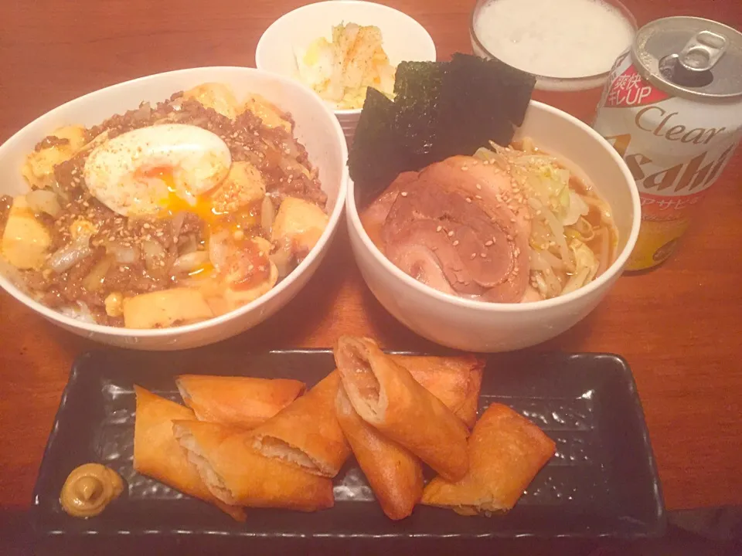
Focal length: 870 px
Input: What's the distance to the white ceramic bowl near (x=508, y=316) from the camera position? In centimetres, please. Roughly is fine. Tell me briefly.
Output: About 39cm.
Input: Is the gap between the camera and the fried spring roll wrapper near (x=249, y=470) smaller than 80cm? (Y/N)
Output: Y.
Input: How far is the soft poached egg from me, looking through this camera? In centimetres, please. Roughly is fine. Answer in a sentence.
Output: It's roughly 46cm from the lens.
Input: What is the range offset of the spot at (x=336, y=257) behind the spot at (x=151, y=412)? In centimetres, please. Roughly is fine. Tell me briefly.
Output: 8cm more distance.
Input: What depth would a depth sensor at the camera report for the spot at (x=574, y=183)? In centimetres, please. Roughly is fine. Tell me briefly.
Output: Roughly 47cm from the viewpoint.
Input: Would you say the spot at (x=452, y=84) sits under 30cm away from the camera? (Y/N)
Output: N.
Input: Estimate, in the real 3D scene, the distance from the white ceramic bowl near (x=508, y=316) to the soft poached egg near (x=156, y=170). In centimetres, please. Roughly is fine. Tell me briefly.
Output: ~20cm
